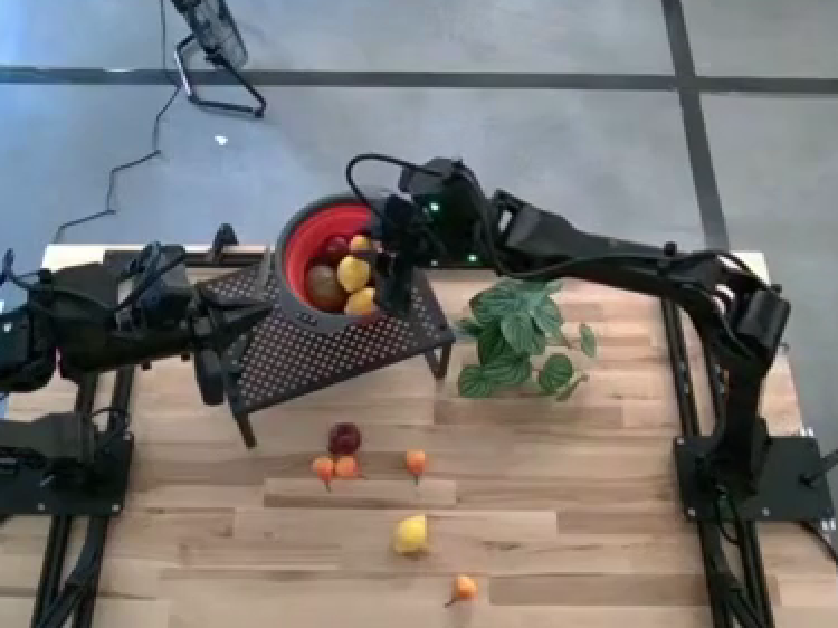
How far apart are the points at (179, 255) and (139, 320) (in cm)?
9.3
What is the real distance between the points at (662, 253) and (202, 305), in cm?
47.7
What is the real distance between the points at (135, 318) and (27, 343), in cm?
10.0
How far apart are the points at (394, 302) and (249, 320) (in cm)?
18.8
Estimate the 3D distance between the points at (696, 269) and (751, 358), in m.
0.106
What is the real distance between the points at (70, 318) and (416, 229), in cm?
39.9
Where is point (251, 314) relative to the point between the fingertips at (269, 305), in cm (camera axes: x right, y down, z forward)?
-1.6, 1.1, -1.8
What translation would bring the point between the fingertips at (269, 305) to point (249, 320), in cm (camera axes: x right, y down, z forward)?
-2.0, 1.8, -1.2
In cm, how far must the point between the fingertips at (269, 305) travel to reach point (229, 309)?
4.4
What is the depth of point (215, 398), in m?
0.712
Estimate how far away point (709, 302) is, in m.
0.696
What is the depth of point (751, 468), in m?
0.901
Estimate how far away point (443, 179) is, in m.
0.761
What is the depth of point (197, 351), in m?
0.693
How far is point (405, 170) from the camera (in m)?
0.890
